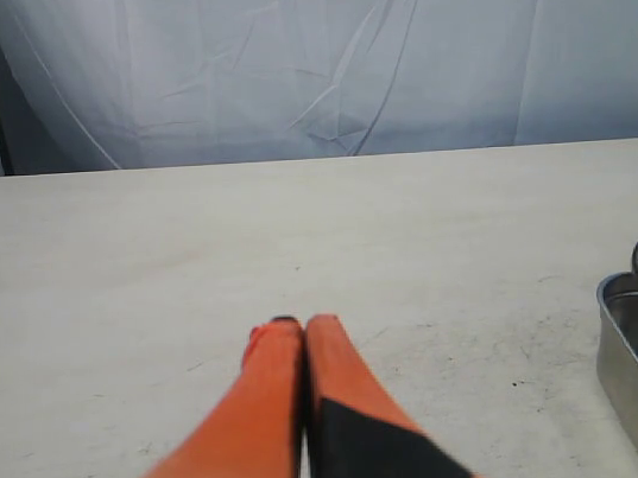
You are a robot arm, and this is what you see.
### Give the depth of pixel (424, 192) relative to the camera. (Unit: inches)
It's about 24.3 inches away.

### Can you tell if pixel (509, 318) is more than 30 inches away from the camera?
no

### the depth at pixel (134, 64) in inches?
That's 26.0 inches.

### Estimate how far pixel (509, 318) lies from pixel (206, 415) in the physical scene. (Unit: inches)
9.0 inches

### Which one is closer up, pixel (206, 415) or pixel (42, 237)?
The nearer one is pixel (206, 415).

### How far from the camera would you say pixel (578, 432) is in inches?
I'd estimate 14.0 inches.

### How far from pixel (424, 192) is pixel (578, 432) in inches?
Just about 12.2 inches.

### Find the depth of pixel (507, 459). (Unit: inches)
I'd say 13.3 inches.

